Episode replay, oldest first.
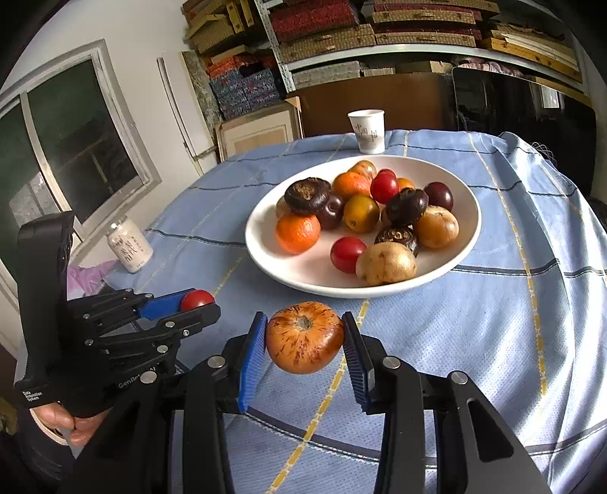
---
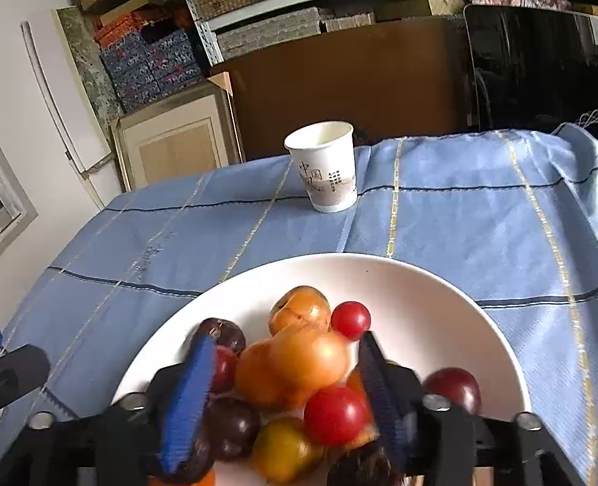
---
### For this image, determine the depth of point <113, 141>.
Approximately 1.390 metres

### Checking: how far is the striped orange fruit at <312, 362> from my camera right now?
Approximately 0.147 metres

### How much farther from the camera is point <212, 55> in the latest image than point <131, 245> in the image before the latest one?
0.797 metres

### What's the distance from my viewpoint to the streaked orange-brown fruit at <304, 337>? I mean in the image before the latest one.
Approximately 0.108 metres

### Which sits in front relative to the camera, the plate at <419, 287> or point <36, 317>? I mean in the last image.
The plate at <419, 287>

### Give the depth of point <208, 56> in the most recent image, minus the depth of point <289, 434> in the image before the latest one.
0.987 metres

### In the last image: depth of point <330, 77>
Approximately 1.042 metres

